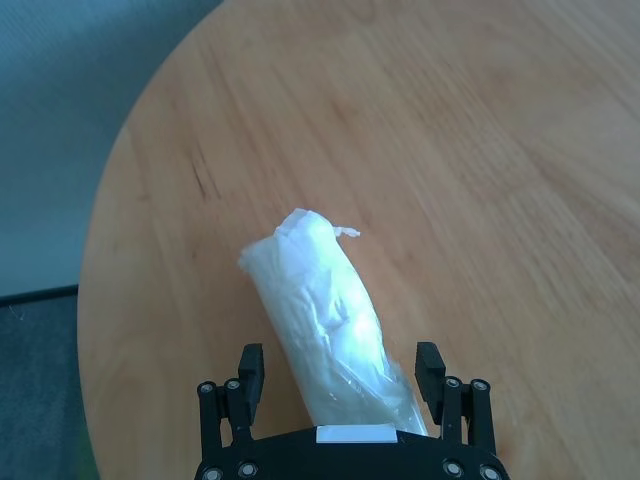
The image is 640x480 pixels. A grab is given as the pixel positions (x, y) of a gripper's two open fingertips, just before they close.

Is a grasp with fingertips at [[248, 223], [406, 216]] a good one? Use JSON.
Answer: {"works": false, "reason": "slips"}

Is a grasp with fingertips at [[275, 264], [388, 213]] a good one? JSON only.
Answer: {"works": false, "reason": "finger_hits_object"}

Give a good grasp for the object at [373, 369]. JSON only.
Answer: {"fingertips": [[264, 361], [385, 295]]}

